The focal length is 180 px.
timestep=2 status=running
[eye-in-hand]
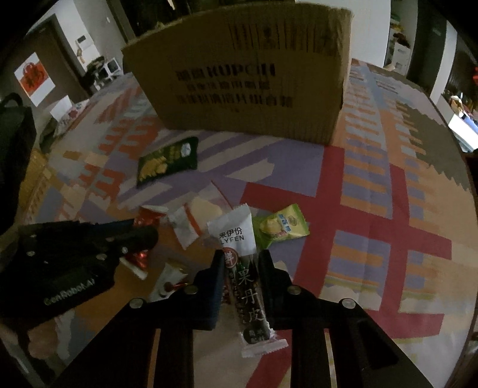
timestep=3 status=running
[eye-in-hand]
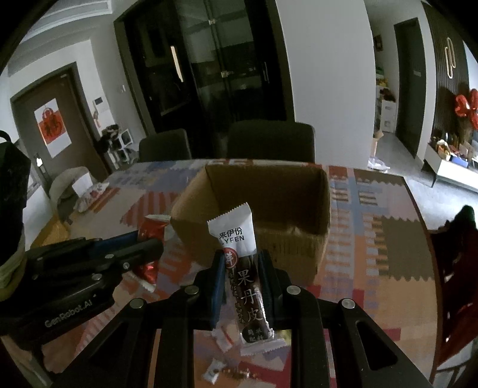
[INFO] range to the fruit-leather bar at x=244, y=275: 10.8 cm
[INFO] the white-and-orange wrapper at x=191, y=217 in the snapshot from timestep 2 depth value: 16.5 cm
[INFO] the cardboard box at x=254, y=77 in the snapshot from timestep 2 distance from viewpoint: 13.4 cm
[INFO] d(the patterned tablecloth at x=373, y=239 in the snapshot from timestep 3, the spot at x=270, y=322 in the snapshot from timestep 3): 37.5 cm
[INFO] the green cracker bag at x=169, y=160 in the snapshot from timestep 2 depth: 19.9 cm
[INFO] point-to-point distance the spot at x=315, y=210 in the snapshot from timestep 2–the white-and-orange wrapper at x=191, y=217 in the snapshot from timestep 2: 11.2 cm
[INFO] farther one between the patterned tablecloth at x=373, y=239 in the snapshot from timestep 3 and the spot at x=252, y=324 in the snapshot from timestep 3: the patterned tablecloth at x=373, y=239 in the snapshot from timestep 3
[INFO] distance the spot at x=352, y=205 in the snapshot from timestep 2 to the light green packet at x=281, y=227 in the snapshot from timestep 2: 7.5 cm
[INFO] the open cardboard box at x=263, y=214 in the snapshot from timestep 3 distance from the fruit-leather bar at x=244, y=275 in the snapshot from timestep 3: 29.7 cm
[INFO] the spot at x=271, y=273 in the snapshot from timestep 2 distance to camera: 9.2 cm
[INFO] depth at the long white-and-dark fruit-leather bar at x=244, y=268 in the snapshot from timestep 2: 10.9 cm
